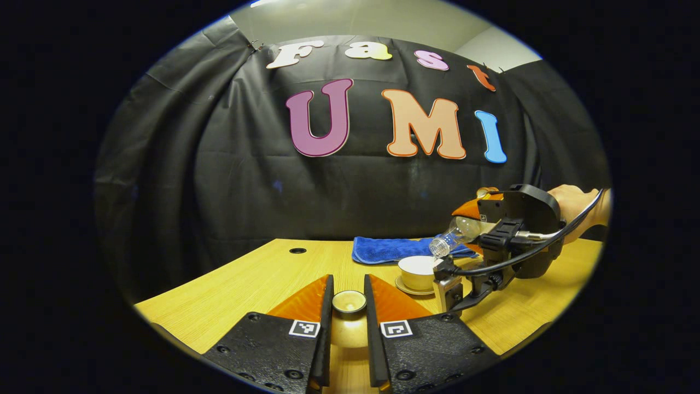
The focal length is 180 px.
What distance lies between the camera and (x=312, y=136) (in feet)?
1.832

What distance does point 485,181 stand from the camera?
55.3 cm

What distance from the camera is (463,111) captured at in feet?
1.747

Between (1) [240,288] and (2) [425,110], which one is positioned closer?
(1) [240,288]

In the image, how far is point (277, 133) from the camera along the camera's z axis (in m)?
0.591

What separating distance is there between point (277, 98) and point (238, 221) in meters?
0.588

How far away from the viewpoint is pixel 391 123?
0.548 m

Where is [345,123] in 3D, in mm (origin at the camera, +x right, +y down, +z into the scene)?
(-12, -264, 479)

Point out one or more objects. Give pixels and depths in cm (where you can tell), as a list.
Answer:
- folded blue cloth (391, 249): 39.7 cm
- water bottle (456, 232)
- wooden table (246, 279): 27.7 cm
- open teacup (416, 271): 24.0 cm
- teacup lid (349, 302)

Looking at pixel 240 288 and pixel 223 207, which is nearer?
pixel 240 288

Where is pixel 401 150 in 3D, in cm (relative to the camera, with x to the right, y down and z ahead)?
(17.0, -18.9, 53.8)

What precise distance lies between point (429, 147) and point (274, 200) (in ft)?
1.987

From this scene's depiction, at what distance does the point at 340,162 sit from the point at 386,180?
0.566 feet

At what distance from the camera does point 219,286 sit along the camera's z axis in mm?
220

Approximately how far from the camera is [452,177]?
1.851ft

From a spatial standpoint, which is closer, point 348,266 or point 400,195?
point 348,266

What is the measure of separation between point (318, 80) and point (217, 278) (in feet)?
2.647

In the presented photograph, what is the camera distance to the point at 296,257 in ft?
1.464
